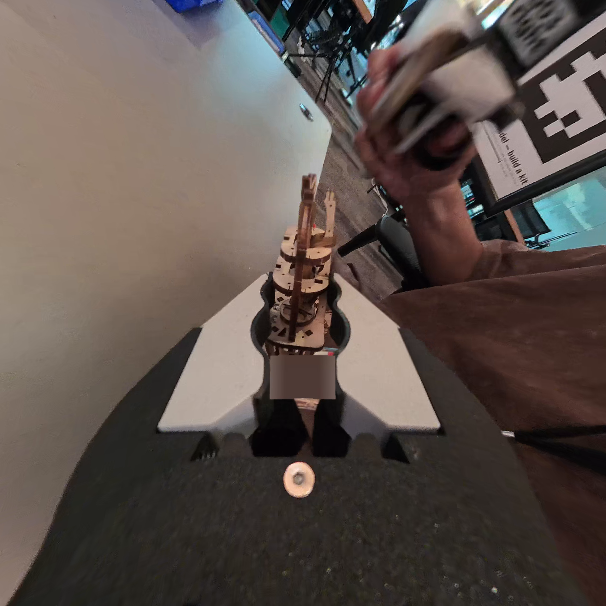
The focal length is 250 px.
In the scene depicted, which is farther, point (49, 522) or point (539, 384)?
point (539, 384)

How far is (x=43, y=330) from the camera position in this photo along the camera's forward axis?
128 mm

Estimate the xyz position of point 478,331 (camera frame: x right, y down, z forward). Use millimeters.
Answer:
(191, 31, 277)

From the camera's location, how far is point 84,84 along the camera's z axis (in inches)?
7.49

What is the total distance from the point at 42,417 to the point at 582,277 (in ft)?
1.422

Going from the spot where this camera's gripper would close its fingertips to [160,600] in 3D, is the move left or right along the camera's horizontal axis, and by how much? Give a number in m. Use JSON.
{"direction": "left", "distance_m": 0.021}

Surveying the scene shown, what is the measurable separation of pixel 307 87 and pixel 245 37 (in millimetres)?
2458

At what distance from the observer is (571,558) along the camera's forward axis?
0.157 metres

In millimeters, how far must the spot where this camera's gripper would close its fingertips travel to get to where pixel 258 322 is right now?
61

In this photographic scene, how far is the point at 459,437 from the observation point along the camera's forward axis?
2.39 inches

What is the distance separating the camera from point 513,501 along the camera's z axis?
50 millimetres

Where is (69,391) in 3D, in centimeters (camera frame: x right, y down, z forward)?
(-11.7, 4.4, 12.7)

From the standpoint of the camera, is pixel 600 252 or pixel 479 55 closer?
pixel 479 55

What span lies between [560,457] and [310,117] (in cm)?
57.8

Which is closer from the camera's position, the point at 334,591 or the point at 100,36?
the point at 334,591

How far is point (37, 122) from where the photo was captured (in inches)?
6.27

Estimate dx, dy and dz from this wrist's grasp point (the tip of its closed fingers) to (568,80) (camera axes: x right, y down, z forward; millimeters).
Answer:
(403, -323, 233)

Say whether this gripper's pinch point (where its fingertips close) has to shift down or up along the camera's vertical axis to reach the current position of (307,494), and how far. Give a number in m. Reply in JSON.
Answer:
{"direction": "down", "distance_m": 0.051}

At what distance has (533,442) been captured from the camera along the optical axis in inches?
7.90

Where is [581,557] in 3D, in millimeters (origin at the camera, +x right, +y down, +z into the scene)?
(170, 156, 155)

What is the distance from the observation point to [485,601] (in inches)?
1.45

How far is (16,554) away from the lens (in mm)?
101

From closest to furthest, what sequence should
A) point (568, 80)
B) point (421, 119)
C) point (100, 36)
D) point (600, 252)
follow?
point (421, 119), point (100, 36), point (600, 252), point (568, 80)

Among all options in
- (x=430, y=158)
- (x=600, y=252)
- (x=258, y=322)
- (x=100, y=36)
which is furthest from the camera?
(x=600, y=252)

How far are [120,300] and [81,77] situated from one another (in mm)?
179

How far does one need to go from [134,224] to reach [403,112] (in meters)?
0.195

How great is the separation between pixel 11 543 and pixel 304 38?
12.163ft
